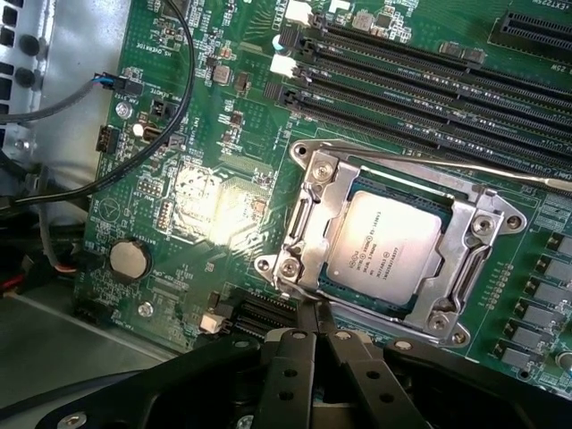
Question: Depth-wise, point (458, 167) or point (212, 276): which comes first?
Answer: point (458, 167)

Question: Depth-wise, point (37, 183) or point (435, 342): which comes first?
Answer: point (435, 342)

Question: Depth-wise, point (37, 298) or point (425, 257): which comes first?
Answer: point (425, 257)

Question: From where this photo was taken, how far away is point (437, 290)? Roughly is fine.
Answer: 15 centimetres

Question: Estimate the true distance between point (458, 167) and point (37, 183). Roughly is fine.
Answer: 21 centimetres

